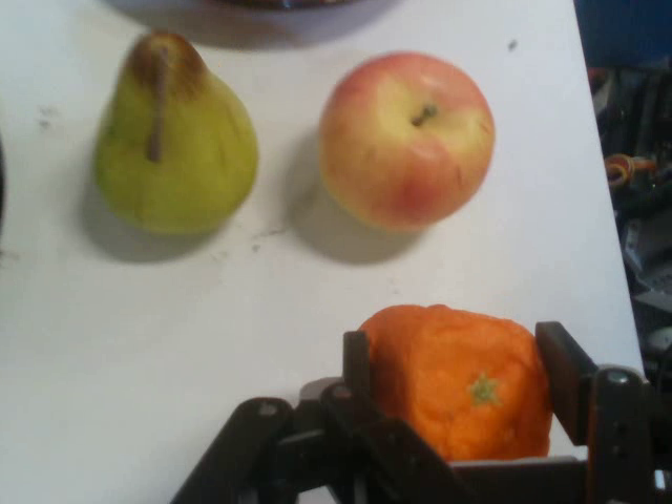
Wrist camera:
Q: Toward the pear: must the apple shift left or right in the frame?
A: Left.
Q: Is the pear too wide for the robot's fingers, which open to 0.1 meters?
A: No.
Q: Is the apple small enough across to fit between gripper fingers set to 0.2 meters?
A: Yes.
